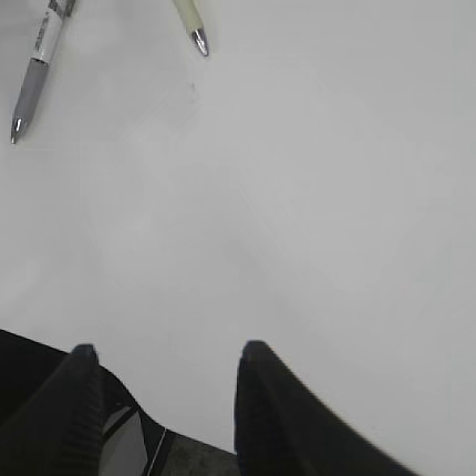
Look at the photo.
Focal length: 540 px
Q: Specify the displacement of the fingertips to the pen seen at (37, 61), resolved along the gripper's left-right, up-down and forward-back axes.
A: Left by 7.6 cm, up by 3.6 cm and forward by 26.7 cm
